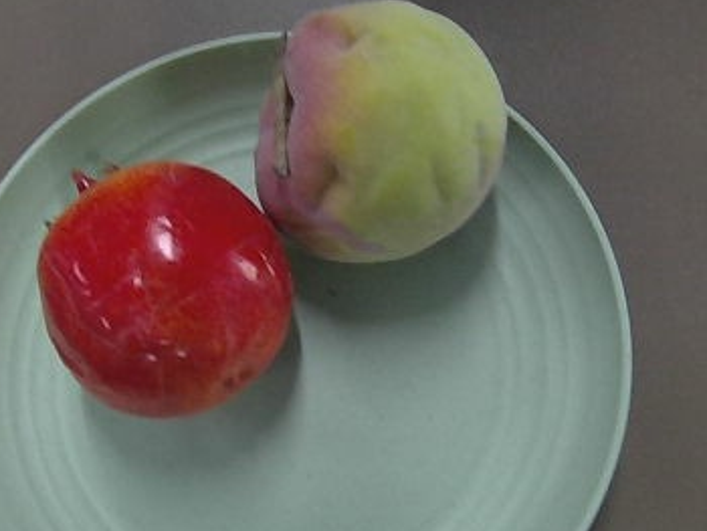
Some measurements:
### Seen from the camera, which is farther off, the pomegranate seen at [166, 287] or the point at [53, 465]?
point at [53, 465]

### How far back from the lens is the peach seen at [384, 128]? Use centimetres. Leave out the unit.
26.8

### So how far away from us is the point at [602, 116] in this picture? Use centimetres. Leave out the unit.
34.5

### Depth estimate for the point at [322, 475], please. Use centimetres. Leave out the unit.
31.6

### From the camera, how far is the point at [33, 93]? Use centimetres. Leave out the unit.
36.4

